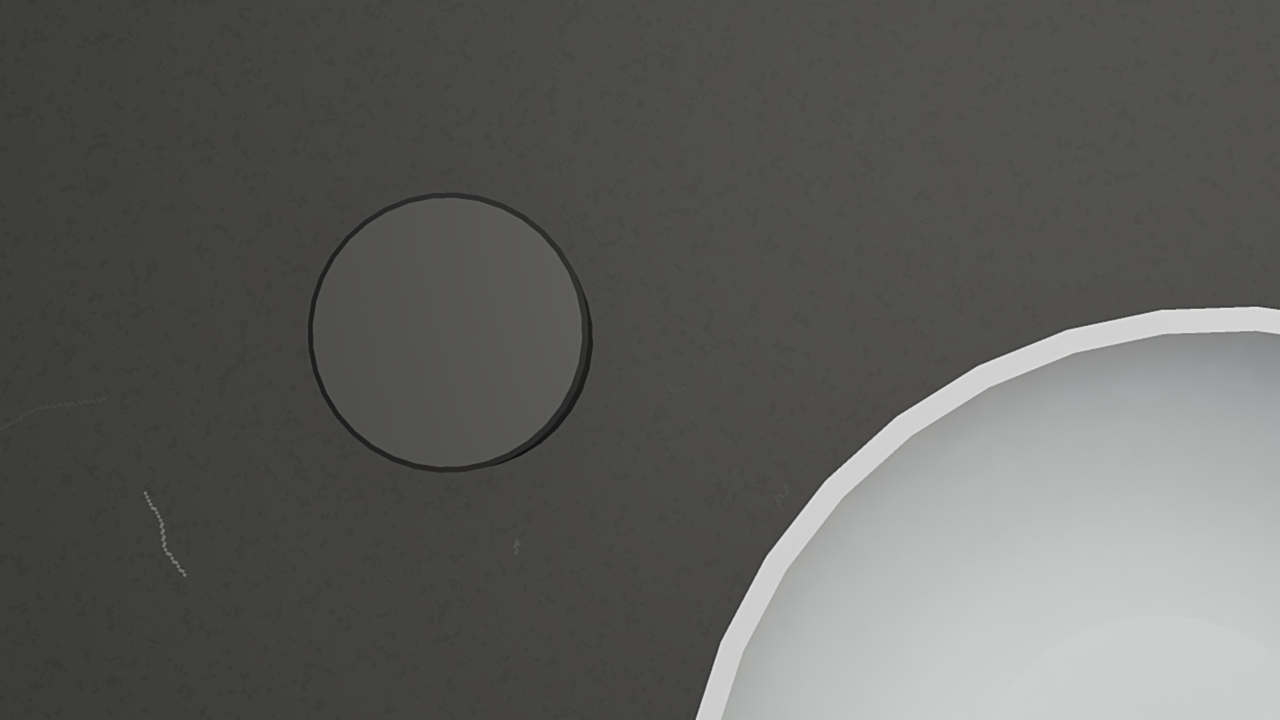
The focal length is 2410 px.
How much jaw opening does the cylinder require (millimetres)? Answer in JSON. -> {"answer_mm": 38}
